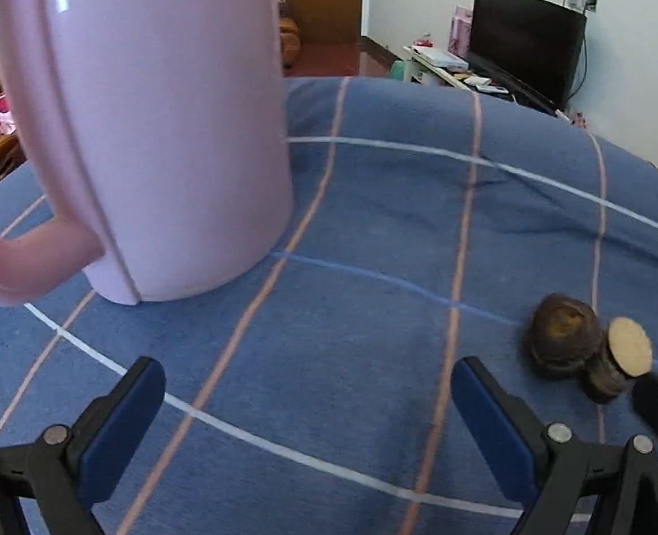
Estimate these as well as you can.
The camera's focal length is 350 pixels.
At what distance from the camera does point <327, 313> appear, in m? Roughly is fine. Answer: About 0.15 metres
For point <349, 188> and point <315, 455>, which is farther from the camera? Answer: Point <349, 188>
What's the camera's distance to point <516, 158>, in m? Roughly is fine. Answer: About 0.18 metres
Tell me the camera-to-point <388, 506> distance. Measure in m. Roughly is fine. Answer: About 0.10 metres
